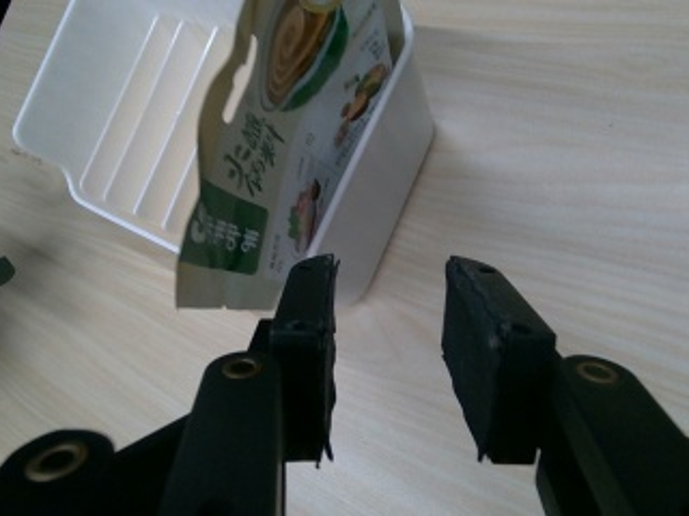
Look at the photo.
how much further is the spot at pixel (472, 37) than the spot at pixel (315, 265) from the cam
177 mm
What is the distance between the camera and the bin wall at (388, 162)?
218 mm
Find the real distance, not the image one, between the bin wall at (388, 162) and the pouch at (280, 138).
76 mm
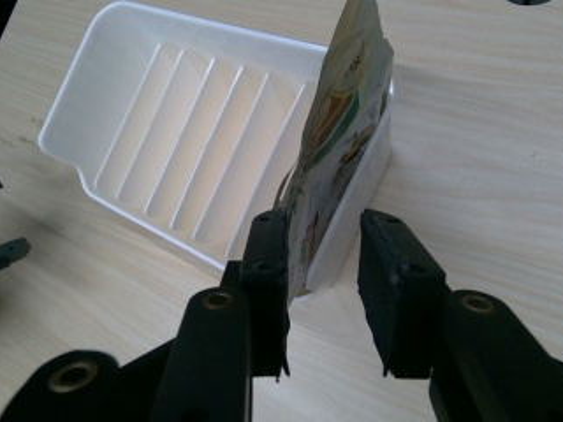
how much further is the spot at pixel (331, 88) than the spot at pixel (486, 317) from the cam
72 mm
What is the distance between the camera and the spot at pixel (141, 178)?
285 mm
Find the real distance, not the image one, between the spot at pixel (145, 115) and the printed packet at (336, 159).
184 mm
